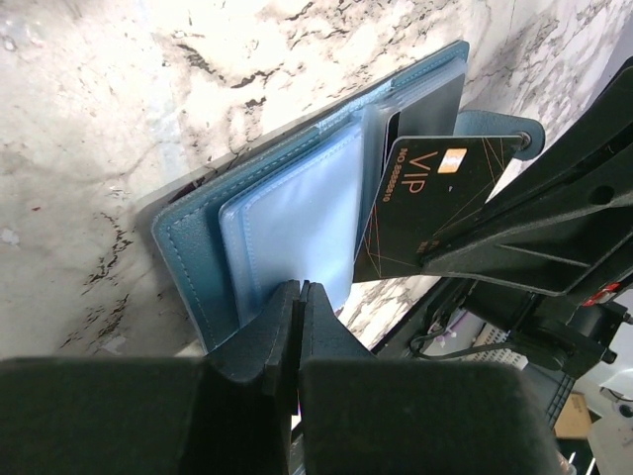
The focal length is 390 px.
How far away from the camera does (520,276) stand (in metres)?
0.203

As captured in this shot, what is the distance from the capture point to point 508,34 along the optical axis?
0.210 meters

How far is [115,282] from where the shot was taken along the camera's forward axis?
0.099 metres

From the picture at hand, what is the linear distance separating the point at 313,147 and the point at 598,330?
38.1cm

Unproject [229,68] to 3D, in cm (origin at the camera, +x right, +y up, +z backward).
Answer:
(-2.2, 4.2, -9.3)

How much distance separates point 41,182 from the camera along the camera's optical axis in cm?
7.5

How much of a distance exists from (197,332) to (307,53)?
0.091 m

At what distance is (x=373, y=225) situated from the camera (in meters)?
0.168

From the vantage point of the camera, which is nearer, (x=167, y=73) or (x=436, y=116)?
(x=167, y=73)

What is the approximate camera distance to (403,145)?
141 mm

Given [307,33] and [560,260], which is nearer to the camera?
[307,33]

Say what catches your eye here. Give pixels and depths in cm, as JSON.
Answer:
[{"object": "black credit card", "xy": [435, 189], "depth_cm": 16.2}]

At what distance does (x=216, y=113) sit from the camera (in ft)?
0.317

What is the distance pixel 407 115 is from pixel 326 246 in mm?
58

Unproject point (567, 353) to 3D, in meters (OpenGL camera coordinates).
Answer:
(0.241, -0.108, -0.373)

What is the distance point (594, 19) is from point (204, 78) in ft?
1.291

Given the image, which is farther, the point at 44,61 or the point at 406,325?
the point at 406,325

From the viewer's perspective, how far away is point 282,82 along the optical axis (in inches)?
4.25
